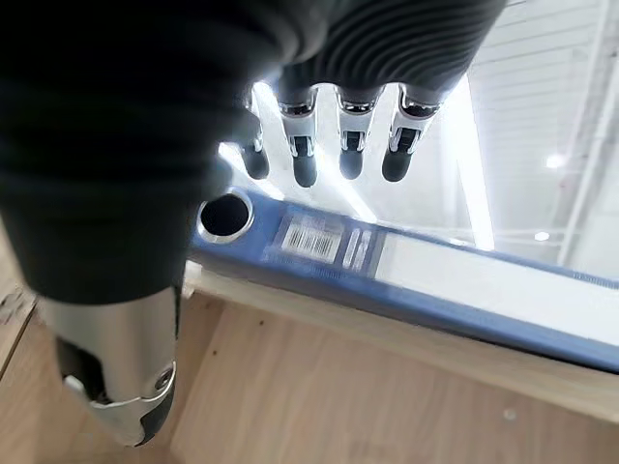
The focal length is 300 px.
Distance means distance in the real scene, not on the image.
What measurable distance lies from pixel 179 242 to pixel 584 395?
243mm

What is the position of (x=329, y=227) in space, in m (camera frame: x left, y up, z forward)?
(-0.024, 0.013, 0.207)

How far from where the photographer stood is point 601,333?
17.2cm

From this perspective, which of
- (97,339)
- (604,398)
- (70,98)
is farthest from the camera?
(604,398)

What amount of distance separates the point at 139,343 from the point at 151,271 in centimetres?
2.0

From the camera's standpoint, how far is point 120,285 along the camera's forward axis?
0.208ft

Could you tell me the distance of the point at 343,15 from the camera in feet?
0.215

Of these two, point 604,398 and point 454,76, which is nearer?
point 454,76

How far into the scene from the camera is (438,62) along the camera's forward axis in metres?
0.083

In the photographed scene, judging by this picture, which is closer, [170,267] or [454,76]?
[170,267]

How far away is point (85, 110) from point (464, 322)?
0.695 ft

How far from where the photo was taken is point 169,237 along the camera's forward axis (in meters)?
0.064

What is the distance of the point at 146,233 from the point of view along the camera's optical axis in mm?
60

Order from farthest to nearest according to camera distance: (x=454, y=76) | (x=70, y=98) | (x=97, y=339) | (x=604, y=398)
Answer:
(x=604, y=398) → (x=454, y=76) → (x=97, y=339) → (x=70, y=98)

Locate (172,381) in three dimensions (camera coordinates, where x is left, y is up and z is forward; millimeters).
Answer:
(36, -39, 89)

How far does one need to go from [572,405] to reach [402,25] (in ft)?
0.761

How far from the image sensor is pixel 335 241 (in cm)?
20.7

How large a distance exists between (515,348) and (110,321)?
0.224m

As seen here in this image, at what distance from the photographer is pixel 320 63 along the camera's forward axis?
8.1 cm

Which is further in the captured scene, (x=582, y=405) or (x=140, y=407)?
(x=582, y=405)

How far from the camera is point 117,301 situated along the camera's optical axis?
0.065 m

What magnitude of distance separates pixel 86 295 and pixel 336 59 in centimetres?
8.1

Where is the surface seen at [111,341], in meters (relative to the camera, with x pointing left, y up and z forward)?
(0.041, -0.021, 0.068)
